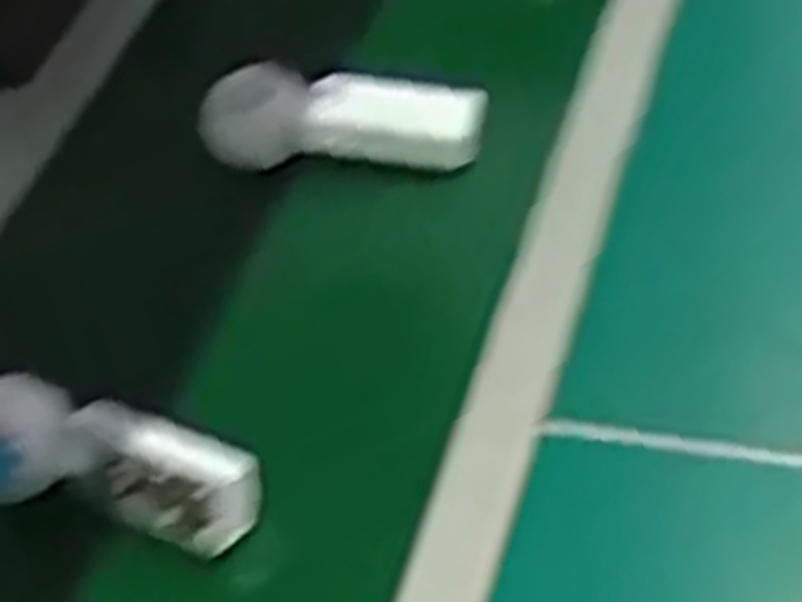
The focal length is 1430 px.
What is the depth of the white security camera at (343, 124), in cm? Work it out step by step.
Endpoints: (198, 114), (485, 117)
Actual size ≈ 18.4 cm
Size in pixels = √((485 - 198)² + (117 - 114)²) = 287 px
Depth = focal length · actual size / size in pixels = 1430 · 18.4 / 287 = 91.7 cm
